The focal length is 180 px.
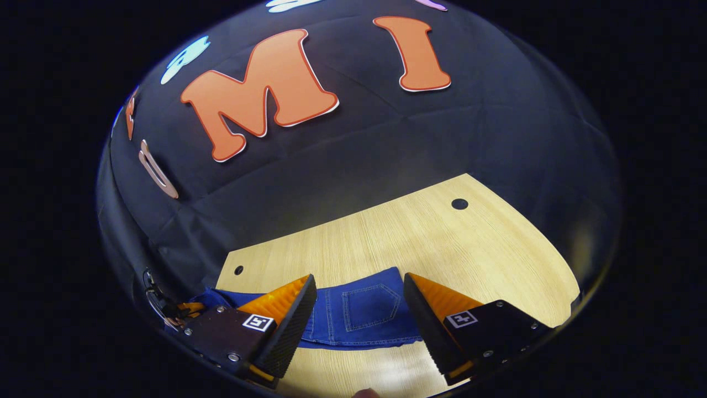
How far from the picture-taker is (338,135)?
1.290ft

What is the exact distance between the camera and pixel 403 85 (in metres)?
0.321

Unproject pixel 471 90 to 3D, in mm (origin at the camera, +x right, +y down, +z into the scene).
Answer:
(346, -380, 327)

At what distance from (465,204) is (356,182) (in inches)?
13.42

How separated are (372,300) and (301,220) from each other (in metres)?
0.376

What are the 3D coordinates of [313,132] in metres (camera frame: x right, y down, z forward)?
(-0.096, -0.187, 0.376)

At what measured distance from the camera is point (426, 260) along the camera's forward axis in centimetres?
36.8

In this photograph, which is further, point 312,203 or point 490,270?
point 312,203

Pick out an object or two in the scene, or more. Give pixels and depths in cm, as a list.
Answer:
- jeans [367, 309]: 29.6 cm

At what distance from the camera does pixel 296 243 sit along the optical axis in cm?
56.7

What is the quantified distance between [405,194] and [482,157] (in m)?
0.346

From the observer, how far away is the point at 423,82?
1.037 ft

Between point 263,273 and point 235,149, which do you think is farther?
point 263,273

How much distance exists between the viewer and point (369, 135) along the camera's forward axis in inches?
16.02

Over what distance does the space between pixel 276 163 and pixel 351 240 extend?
1.045 ft

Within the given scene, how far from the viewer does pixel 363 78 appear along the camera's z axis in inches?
11.86

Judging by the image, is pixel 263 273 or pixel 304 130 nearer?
pixel 304 130

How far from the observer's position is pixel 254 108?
0.295 metres
